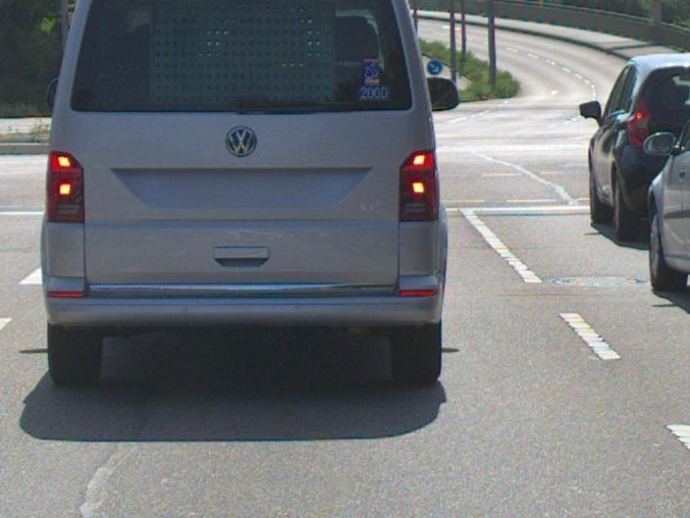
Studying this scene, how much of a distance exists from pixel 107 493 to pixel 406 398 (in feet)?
11.9

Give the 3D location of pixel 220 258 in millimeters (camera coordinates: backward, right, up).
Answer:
(-15656, -555, 2)

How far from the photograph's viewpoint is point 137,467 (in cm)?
1341

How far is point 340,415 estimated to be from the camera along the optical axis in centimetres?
1535

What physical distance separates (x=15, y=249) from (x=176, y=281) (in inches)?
500

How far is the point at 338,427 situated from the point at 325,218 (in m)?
1.14

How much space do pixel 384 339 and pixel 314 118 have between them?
3.58 ft

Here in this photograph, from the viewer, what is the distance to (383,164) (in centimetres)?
1568

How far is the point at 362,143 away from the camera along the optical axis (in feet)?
51.4

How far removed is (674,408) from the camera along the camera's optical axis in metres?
15.5

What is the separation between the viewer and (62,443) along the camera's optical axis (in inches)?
557

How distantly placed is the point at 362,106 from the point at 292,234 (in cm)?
65

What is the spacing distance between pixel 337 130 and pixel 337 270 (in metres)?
0.63

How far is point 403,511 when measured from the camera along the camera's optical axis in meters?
12.0

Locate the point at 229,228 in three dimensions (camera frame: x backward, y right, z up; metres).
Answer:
(-15.69, -0.52, 0.13)

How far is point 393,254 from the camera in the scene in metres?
15.7

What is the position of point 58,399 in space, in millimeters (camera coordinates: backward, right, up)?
(-16034, -1311, -638)

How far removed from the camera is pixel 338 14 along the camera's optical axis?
51.8 feet
